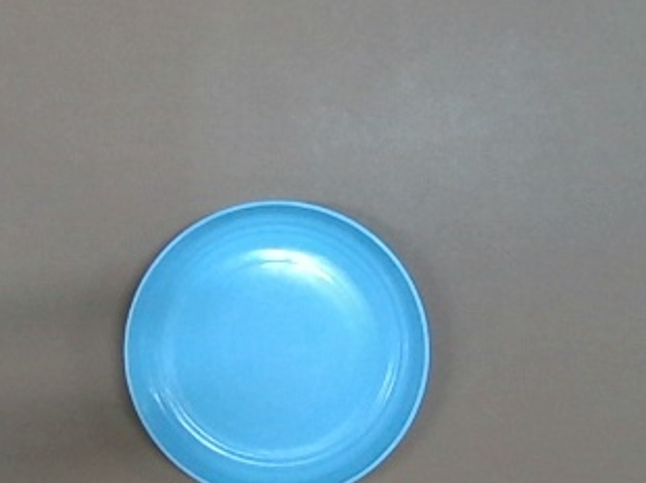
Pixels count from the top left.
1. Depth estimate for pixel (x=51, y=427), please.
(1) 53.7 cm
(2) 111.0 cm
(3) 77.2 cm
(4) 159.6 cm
1
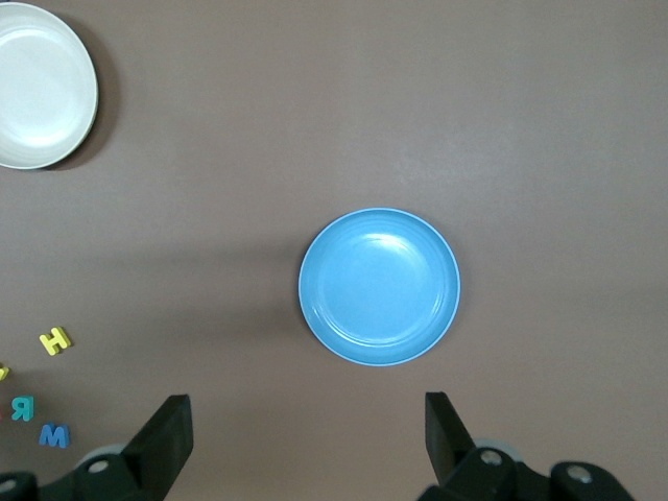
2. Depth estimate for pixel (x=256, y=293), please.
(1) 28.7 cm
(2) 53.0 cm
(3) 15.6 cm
2
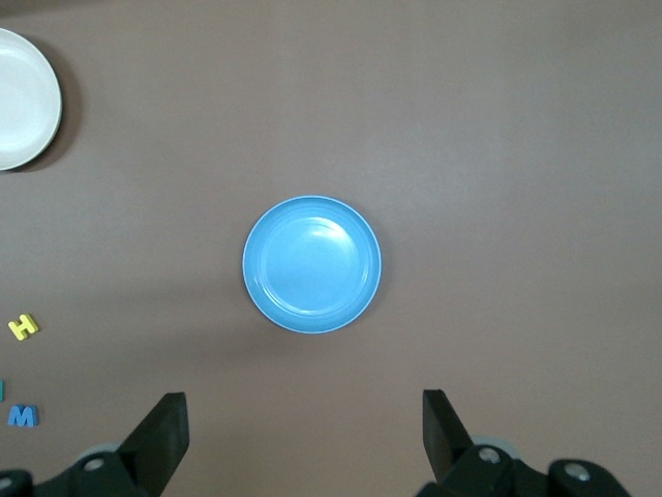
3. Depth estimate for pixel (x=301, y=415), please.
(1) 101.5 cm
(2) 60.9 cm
2
